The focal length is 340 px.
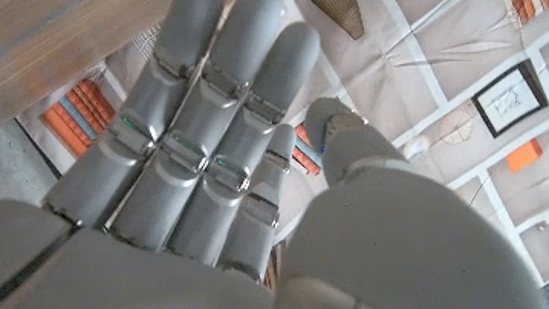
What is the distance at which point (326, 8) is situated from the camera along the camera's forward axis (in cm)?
67.0

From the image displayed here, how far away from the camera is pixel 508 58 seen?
2.358 ft

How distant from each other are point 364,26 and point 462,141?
0.950ft

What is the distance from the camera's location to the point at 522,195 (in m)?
0.778

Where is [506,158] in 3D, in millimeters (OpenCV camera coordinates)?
(454, 10, 758)

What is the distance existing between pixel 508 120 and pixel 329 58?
36.7 cm

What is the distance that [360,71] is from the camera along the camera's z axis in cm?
69.3

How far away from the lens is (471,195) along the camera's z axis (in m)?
0.766

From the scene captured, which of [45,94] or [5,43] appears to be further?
[45,94]

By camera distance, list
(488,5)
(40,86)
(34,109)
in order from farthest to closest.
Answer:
(488,5) > (34,109) > (40,86)

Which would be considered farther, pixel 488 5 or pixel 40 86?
pixel 488 5

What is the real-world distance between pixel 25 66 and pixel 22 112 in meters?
0.245

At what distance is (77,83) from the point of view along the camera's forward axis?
62.8 cm

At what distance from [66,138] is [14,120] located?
0.360ft

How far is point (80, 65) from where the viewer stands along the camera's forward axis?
57.4 centimetres

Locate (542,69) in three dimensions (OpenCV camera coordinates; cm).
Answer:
(49.2, -14.4, 73.0)

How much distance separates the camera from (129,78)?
2.122ft

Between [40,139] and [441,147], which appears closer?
[40,139]

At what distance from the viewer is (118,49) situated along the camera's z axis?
24.94 inches

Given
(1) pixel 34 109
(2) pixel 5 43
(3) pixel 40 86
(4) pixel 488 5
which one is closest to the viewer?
(2) pixel 5 43

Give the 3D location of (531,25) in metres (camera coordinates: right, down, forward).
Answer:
(0.459, -0.215, 0.711)

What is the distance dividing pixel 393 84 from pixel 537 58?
0.262m

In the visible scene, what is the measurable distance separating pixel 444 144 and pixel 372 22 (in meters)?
0.267
